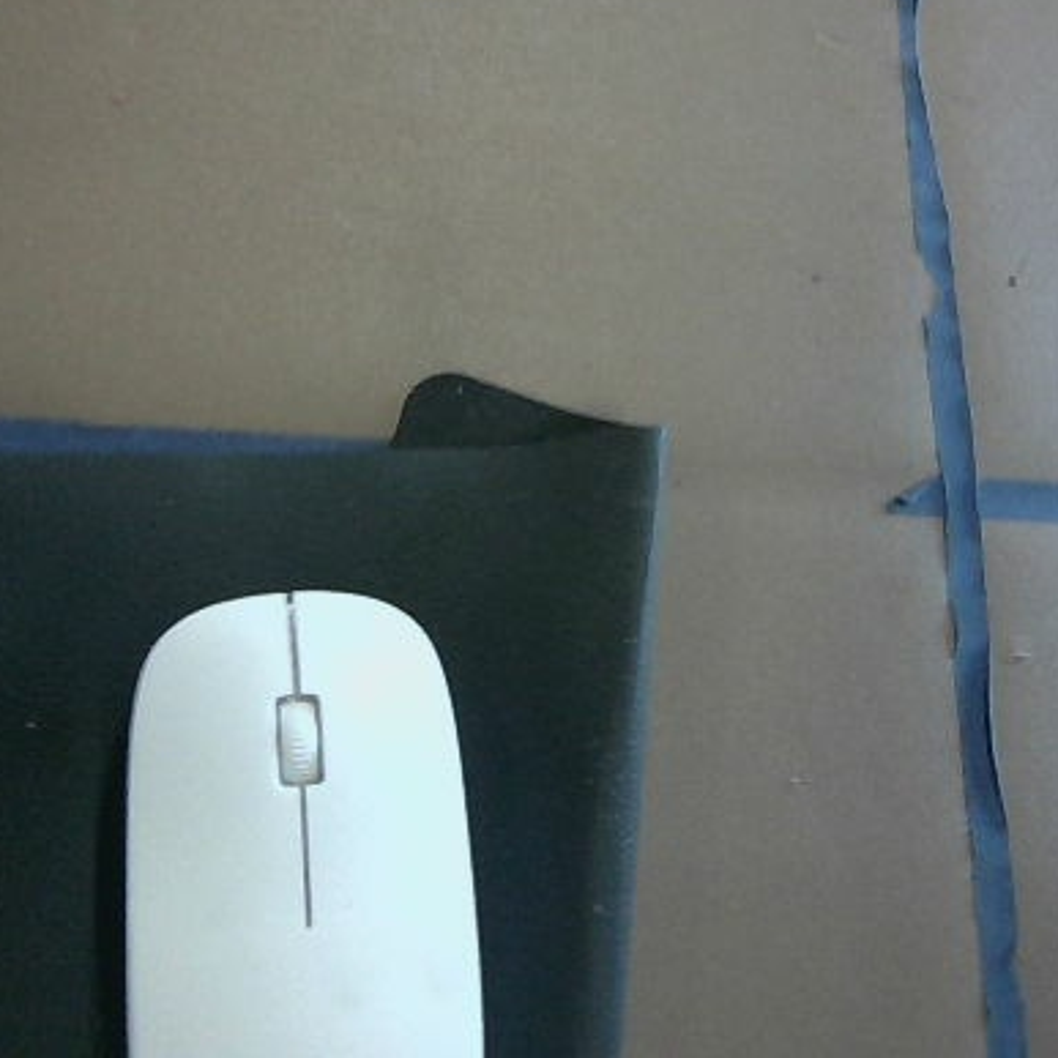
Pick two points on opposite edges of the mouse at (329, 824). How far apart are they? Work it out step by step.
Physical size ≈ 5.7 cm
Edges: (127, 824), (466, 824)
Apparent size = 466 − 127 = 339 px
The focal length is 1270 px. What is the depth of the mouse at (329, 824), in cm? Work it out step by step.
Depth = focal length × physical size ÷ apparent size = 1270 × 5.7 ÷ 339 = 21.4 cm
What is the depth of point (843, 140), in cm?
31.8
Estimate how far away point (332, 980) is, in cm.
20.8
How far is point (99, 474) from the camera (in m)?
0.244
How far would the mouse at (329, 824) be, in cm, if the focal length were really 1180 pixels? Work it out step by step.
Depth = focal length × physical size ÷ apparent size = 1180 × 5.7 ÷ 339 = 19.8 cm
